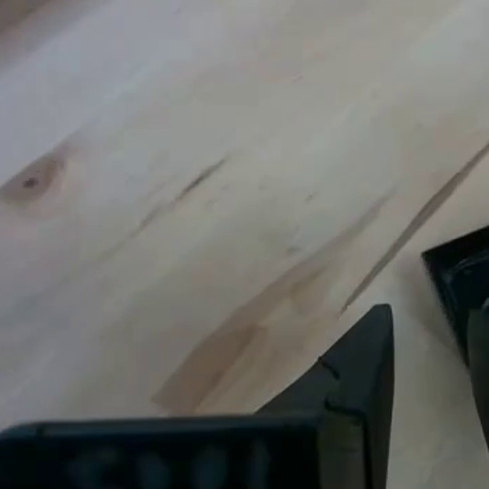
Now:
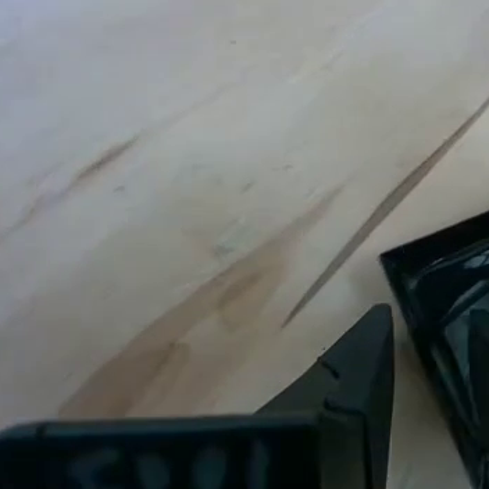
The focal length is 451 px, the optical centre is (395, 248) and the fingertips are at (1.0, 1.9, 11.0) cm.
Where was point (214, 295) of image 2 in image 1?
[287, 286]
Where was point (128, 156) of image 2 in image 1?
[217, 174]
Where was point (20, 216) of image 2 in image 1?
[138, 224]
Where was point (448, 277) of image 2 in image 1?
[481, 272]
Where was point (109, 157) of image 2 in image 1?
[204, 175]
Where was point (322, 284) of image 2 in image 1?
[373, 277]
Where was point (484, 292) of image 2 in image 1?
out of view
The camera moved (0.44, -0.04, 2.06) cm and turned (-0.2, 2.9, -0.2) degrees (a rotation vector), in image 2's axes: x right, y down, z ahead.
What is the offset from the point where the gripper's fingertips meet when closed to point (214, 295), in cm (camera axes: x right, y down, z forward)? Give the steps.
Same point in image 1: (287, 286)
Lens distortion: small
Without the rotation = (287, 286) rotated by (0.2, -2.9, 0.2) degrees = (262, 284)
Disparity in x = 262 - 214 = 48 px
Pixels from centre = 262 - 395 = -133 px
Depth = (focal length * move right - pixels from centre * move ahead) / disparity = (451 * 0.44 - (-133) * 2.06) / 48 = (198.44 - (-273.98)) / 48 = 472.42 / 48 = 9.8 cm
Right of the camera = (x - centre x) * depth / focal length = (214 - 395) * 9.8 / 451 = -3.9 cm
Down from the camera = (y - centre y) * depth / focal length = (295 - 248) * 9.8 / 451 = 1.0 cm
Offset = (right, down, depth) - fingertips = (-3.9, 1.0, 9.8) - (1.0, 1.9, 11.0) = (-4.9, -0.9, -1.2) cm
Would the fingertips close on that exact spot? maybe
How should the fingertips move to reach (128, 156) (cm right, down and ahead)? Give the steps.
Same point in image 1: (217, 174)
Lens distortion: small
Without the rotation = (217, 174) rotated by (0.2, -2.9, 0.2) degrees = (190, 170)
Disparity in x = 190 - 128 = 62 px
Pixels from centre = 190 - 395 = -205 px
Depth = (focal length * move right - pixels from centre * move ahead) / disparity = (451 * 0.44 - (-205) * 2.06) / 62 = (198.44 - (-422.3)) / 62 = 620.74 / 62 = 10.0 cm
Right of the camera = (x - centre x) * depth / focal length = (128 - 395) * 10.0 / 451 = -5.9 cm
Down from the camera = (y - centre y) * depth / focal length = (156 - 248) * 10.0 / 451 = -2.0 cm
Offset = (right, down, depth) - fingertips = (-5.9, -2.0, 10.0) - (1.0, 1.9, 11.0) = (-6.9, -3.9, -1.0) cm
Would the fingertips close on that exact spot? no
